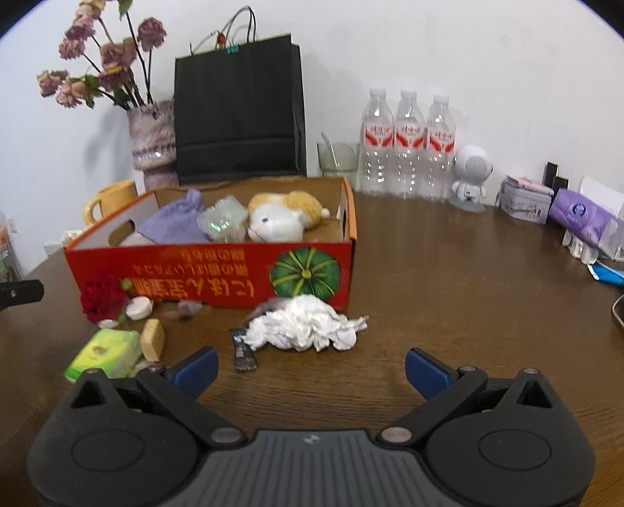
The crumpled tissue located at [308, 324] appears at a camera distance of 21.0 cm.
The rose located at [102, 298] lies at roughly 22.9 cm from the camera.
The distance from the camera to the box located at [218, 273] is 24.4 cm.
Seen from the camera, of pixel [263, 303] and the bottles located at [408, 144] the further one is the bottles located at [408, 144].
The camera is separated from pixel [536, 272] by 31.6 cm.
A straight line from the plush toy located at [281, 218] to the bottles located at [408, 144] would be 33.8 cm long.
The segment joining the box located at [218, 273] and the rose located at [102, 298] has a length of 12.6 cm.
